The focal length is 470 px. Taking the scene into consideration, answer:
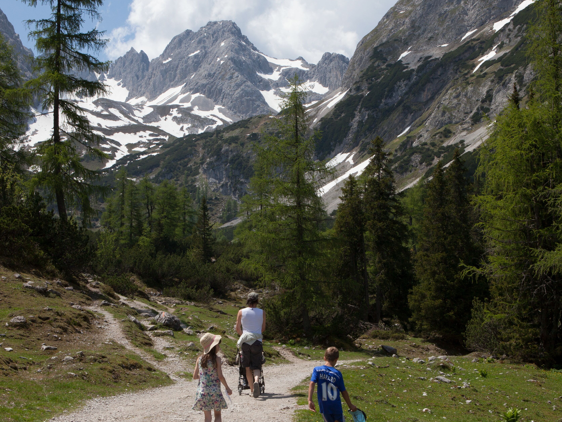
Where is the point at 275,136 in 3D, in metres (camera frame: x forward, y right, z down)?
(28.15, -0.27, -4.43)

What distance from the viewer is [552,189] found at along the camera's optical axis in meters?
19.1

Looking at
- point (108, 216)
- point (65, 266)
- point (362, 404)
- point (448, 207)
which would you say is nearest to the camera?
point (362, 404)

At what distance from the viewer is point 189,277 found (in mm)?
41860

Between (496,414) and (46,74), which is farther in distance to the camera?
(46,74)

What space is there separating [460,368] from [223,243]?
202 feet

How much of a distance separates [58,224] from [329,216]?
14.5 metres

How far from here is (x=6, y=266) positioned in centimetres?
2036

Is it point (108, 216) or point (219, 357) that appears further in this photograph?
point (108, 216)

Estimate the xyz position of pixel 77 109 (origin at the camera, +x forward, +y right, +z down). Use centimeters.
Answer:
(2565, -1070, -533)

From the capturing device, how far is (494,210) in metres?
20.9

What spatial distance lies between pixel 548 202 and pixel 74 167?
878 inches

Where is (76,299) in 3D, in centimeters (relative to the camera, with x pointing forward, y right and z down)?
(2065, -876, 386)

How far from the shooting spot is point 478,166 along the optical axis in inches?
849

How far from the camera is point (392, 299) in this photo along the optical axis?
3834 cm

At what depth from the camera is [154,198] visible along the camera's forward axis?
236ft

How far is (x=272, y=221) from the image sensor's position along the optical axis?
1029 inches

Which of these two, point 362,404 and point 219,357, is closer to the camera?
point 219,357

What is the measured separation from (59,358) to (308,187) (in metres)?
15.7

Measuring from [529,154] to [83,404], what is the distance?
64.0 ft

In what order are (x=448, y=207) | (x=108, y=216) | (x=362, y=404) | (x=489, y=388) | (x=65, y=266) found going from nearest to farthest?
(x=362, y=404) → (x=489, y=388) → (x=65, y=266) → (x=448, y=207) → (x=108, y=216)

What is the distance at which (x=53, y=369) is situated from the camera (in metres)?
12.6

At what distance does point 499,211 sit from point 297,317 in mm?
12570
